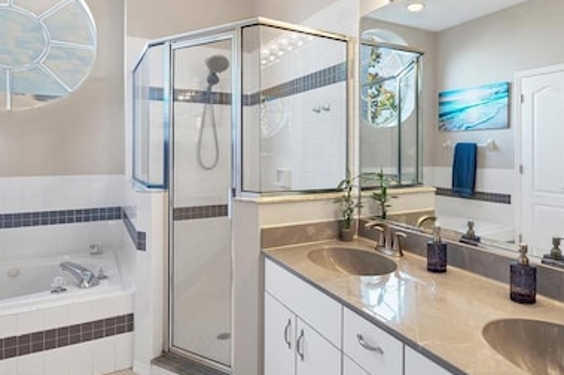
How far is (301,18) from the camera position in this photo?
251 centimetres

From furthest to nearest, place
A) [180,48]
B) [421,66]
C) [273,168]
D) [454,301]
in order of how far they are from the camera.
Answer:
[180,48]
[273,168]
[421,66]
[454,301]

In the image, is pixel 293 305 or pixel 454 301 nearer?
pixel 454 301

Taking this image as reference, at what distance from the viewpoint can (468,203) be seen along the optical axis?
1.47 meters

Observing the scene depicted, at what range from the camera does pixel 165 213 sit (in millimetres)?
2561

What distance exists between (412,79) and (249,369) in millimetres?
1579

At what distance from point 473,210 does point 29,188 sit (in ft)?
10.4

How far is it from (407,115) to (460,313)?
0.99 m

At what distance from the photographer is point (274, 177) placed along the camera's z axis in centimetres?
208

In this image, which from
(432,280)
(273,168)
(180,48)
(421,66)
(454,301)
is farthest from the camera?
(180,48)

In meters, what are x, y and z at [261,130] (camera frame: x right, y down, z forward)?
(-0.10, -0.32, 2.18)

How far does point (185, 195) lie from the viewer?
104 inches

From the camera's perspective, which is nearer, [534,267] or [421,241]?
[534,267]

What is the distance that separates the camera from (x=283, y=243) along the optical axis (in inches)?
75.7

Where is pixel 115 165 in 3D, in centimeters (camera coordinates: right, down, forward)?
(-132, -20, 342)

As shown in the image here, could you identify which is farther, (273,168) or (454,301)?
(273,168)

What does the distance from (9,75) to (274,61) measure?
223 cm

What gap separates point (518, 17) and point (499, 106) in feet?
1.03

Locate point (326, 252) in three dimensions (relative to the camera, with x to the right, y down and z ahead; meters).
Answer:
(0.22, 0.30, 1.88)

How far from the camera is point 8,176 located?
10.5 feet

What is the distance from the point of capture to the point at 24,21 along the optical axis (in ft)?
10.6

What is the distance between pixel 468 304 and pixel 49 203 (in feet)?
10.4

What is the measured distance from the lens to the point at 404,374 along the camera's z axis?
1.01m
